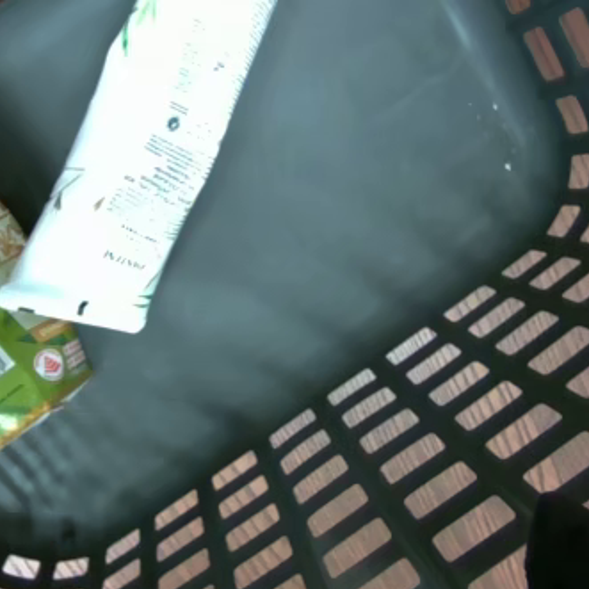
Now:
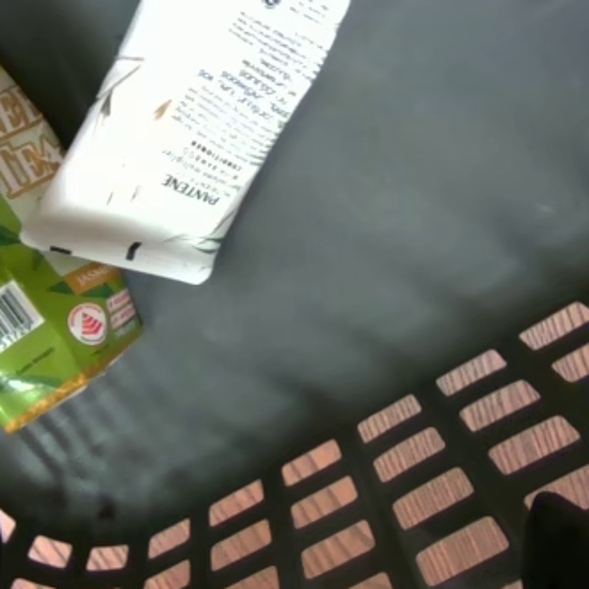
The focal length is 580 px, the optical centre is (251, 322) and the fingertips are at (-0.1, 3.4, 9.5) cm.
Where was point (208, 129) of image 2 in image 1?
[133, 216]
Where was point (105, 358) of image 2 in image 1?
[64, 391]
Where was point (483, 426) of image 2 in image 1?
[378, 448]
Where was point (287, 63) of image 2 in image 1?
[186, 168]
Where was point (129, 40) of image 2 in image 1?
[72, 156]
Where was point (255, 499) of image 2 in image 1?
[189, 506]
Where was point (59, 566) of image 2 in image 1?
[30, 577]
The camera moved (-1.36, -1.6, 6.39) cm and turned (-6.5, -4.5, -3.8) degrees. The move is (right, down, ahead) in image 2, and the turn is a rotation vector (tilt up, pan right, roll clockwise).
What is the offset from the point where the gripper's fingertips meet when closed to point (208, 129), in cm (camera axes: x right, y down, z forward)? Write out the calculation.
Same point in image 1: (133, 216)
Lens distortion: small
Corrected for the turn = (133, 216) rotated by (6.5, 4.5, 3.8) degrees = (187, 142)
Parallax in x = 187 - 208 = -21 px
Pixels from centre = 187 - 251 = -64 px
Depth = (focal length · move right - pixels from centre · move ahead) / parallax = (580 · (-1.36) - (-64) · 6.39) / (-21) = (-788.8 - (-408.96)) / (-21) = -379.84 / (-21) = 18.1 cm
Right of the camera = (x - centre x) · depth / focal length = (208 - 251) · 18.1 / 580 = -1.3 cm
Down from the camera = (y - centre y) · depth / focal length = (129 - 322) · 18.1 / 580 = -6.0 cm
From the fingertips = (right, down, depth) - fingertips = (-1.3, -6.0, 18.1) - (-0.1, 3.4, 9.5) = (-1.2, -9.4, 8.6) cm
Would the fingertips close on that exact spot? no
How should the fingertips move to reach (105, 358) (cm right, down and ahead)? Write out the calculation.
Same point in image 1: (64, 391)
Lens distortion: small
Corrected for the turn = (64, 391) rotated by (6.5, 4.5, 3.8) degrees = (112, 313)
Parallax in y = 313 - 358 = -45 px
Pixels from centre = 313 - 322 = -9 px
Depth = (focal length · move down - pixels from centre · move ahead) / parallax = (580 · (-1.6) - (-9) · 6.39) / (-45) = (-928 - (-57.51)) / (-45) = -870.49 / (-45) = 19.3 cm
Right of the camera = (x - centre x) · depth / focal length = (105 - 251) · 19.3 / 580 = -4.9 cm
Down from the camera = (y - centre y) · depth / focal length = (358 - 322) · 19.3 / 580 = 1.2 cm
From the fingertips = (right, down, depth) - fingertips = (-4.9, 1.2, 19.3) - (-0.1, 3.4, 9.5) = (-4.8, -2.2, 9.8) cm
Would the fingertips close on that exact spot? no
